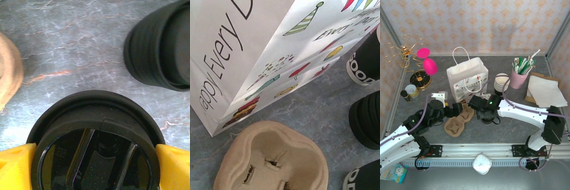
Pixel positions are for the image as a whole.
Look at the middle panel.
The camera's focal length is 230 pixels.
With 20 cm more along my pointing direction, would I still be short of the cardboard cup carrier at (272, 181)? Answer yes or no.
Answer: no
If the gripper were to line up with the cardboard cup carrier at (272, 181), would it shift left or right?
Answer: left
